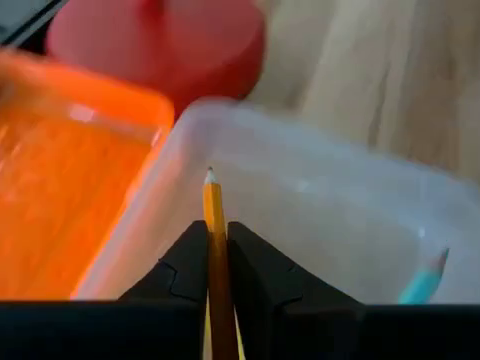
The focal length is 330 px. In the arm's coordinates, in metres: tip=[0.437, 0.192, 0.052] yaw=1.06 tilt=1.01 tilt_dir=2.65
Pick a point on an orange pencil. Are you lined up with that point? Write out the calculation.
Orange pencil: pixel (215, 235)
Spot straight below the gripper: (218, 283)
Offset right in the picture ~ -0.003 m
Offset up in the picture ~ -0.005 m, after correcting for the viewing angle (in raw pixels, the point is above the landing spot)
Picture right, in the arm's axes = (cos(yaw), sin(yaw)) = (cos(1.06), sin(1.06)) = (0.489, 0.872)
Picture up, in the arm's axes = (-sin(yaw), cos(yaw)) = (-0.872, 0.489)
Move = offset right * picture right + offset up * picture up = -0.003 * (0.489, 0.872) + (-0.005) * (-0.872, 0.489) = (0.003, -0.005) m
New position = tip + move = (0.437, 0.192) + (0.003, -0.005) = (0.440, 0.187) m
Distance to move = sqrt(0.003**2 + (-0.005)**2) = 0.006 m
Lined up (within 0.02 m)? 0.006 < 0.02, so yes
